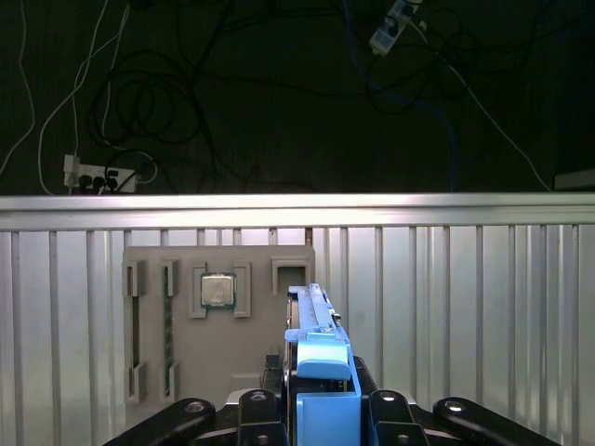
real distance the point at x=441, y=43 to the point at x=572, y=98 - 506 millimeters
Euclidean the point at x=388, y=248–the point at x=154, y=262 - 257 millimeters
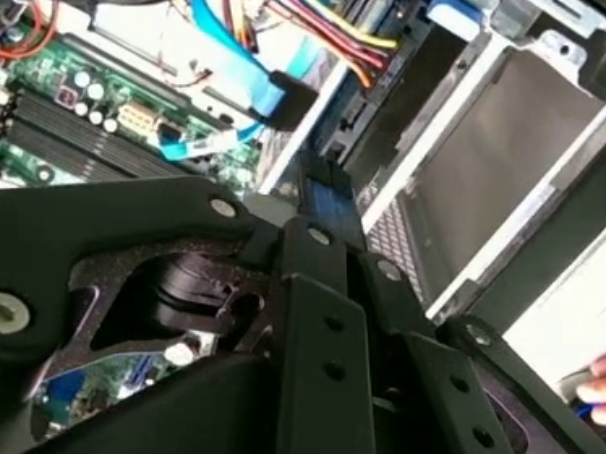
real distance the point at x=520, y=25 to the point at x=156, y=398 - 187 millimeters
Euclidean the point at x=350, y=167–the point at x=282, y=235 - 118 millimeters
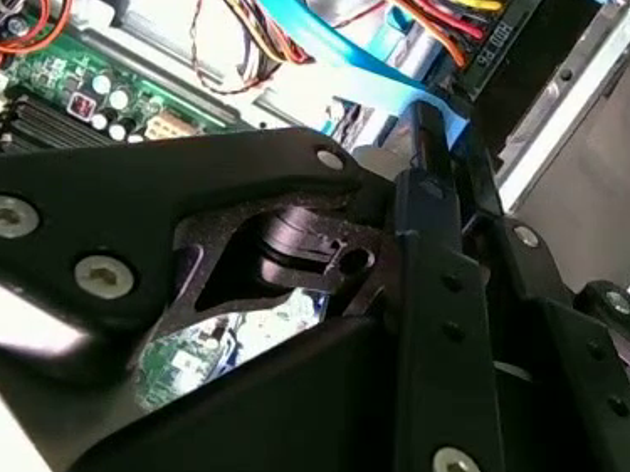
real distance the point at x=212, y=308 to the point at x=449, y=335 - 39 millimeters
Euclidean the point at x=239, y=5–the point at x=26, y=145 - 148 millimeters
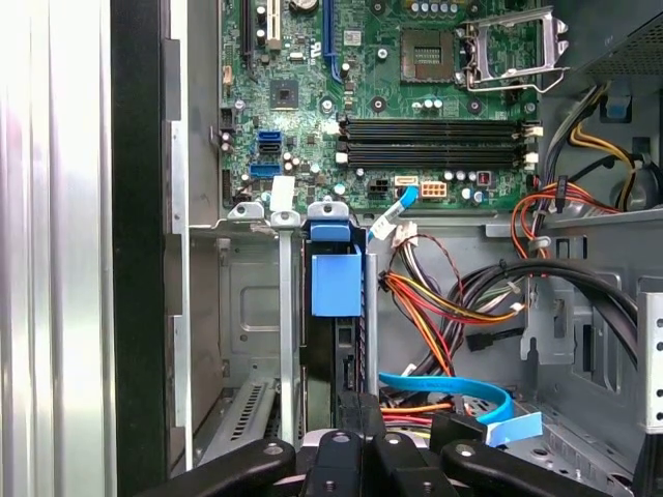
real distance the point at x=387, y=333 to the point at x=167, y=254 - 214 millimeters
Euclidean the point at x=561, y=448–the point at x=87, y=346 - 347 millimeters
